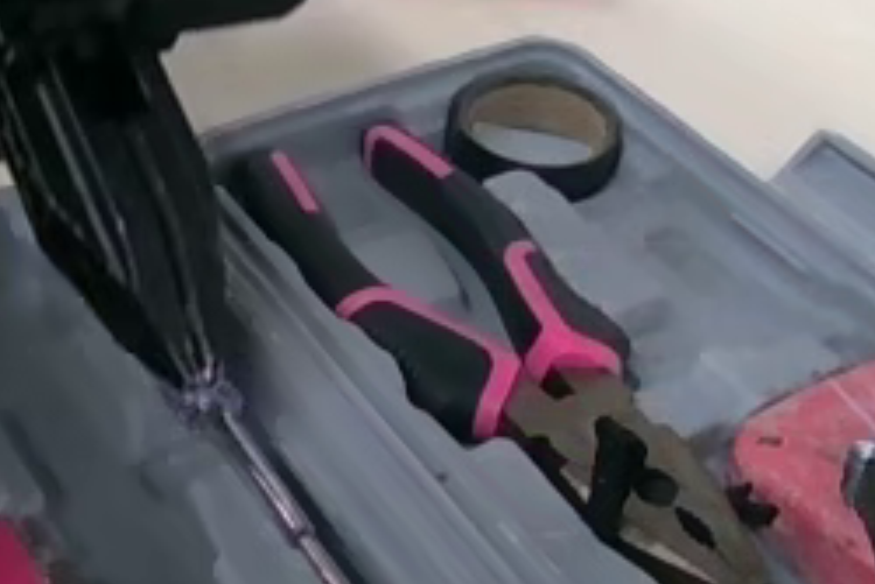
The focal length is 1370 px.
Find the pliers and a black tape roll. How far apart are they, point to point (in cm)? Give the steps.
Pliers: at (551, 393), depth ≈ 27.7 cm
Black tape roll: at (526, 103), depth ≈ 35.1 cm
Offset in the image plane ≈ 7.7 cm
Depth offset = 35.1 - 27.7 = 7.4 cm
Total distance = sqrt(offset in the image plane^2 + depth offset^2) = sqrt(7.7^2 + 7.4^2) = 10.7 cm
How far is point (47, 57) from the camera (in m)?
0.258
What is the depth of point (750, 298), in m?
0.308
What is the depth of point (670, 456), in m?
0.258
